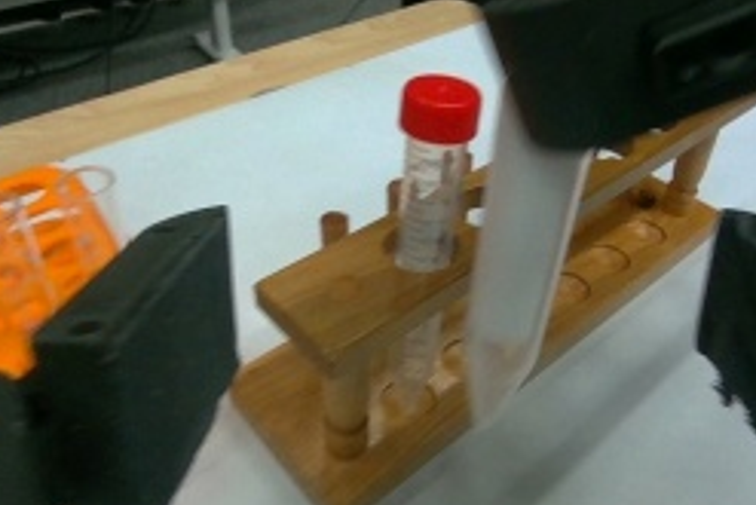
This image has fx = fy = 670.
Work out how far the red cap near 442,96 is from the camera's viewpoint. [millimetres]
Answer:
168 mm.
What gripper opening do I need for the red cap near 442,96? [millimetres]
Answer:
19 mm.
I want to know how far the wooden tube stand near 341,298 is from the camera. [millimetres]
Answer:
176 mm.
